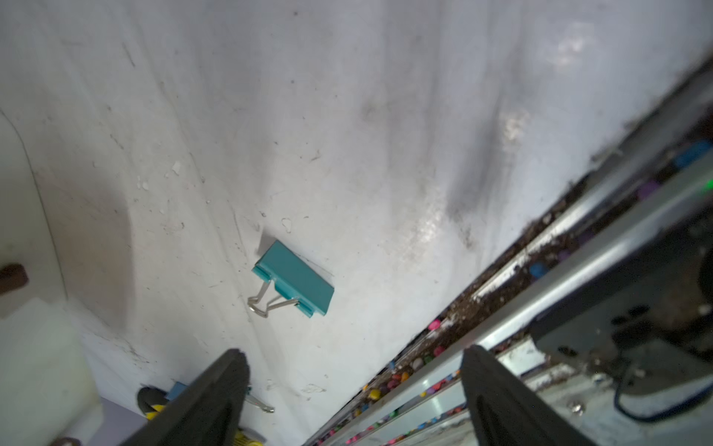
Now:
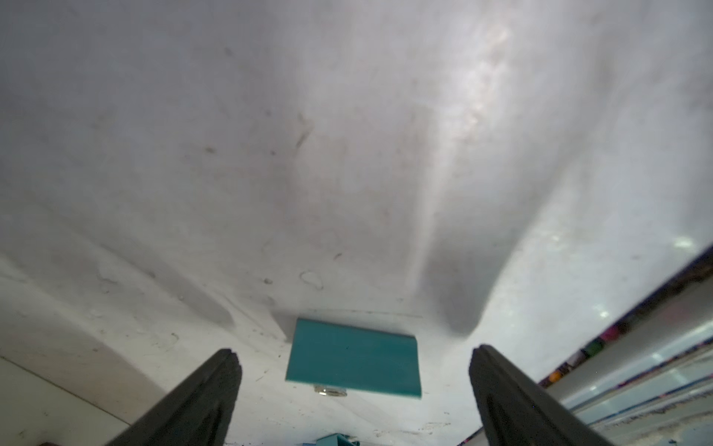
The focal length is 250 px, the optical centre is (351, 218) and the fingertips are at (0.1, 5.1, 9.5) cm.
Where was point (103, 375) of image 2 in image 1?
[98, 233]
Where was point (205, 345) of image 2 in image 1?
[197, 240]
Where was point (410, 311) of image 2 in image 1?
[329, 269]
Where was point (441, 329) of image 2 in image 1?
[343, 289]
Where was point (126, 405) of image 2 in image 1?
[85, 270]
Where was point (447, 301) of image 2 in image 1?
[350, 271]
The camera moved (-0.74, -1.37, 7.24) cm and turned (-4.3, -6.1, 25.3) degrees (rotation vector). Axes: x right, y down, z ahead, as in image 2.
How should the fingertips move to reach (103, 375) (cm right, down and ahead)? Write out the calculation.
Same point in image 1: (98, 233)
Lens distortion: small, but non-square pixels can throw off triangulation
Depth by eye ≈ 16.2 cm
Right of the camera ≈ -16.1 cm
Down from the camera ≈ 9.5 cm
Offset = (right, down, depth) - fingertips = (-16.1, 9.5, 16.2) - (0.1, 5.1, 9.5) = (-16.2, 4.4, 6.7) cm
Would the fingertips close on that exact spot? no
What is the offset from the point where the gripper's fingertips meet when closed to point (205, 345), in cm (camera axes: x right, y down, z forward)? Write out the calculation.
Same point in image 1: (197, 240)
Lens distortion: small, but non-square pixels can throw off triangulation
Depth by eye ≈ 12.3 cm
Right of the camera ≈ -7.2 cm
Down from the camera ≈ 5.8 cm
Offset = (right, down, depth) - fingertips = (-7.2, 5.8, 12.3) - (0.1, 5.1, 9.5) = (-7.3, 0.7, 2.8) cm
Would the fingertips close on that exact spot? no
